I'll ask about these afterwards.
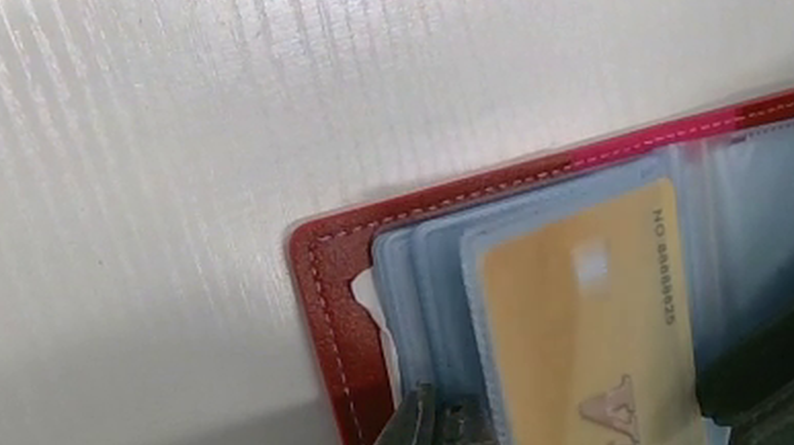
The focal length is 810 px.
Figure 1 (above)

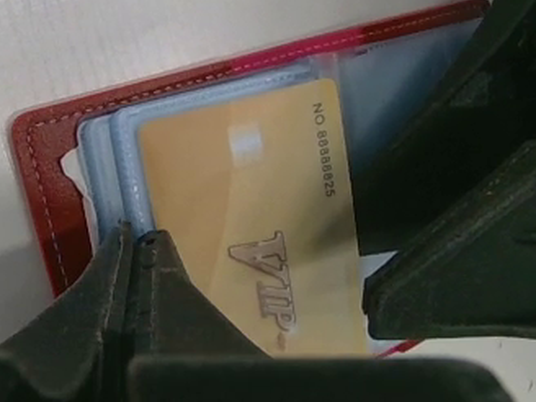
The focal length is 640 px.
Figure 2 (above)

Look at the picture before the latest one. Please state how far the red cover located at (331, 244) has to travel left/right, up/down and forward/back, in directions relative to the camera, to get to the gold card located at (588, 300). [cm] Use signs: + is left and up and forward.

(-4.7, -1.0, 1.4)

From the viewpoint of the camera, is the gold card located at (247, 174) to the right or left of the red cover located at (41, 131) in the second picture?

right

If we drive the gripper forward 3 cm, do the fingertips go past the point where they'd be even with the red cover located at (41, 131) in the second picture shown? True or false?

true

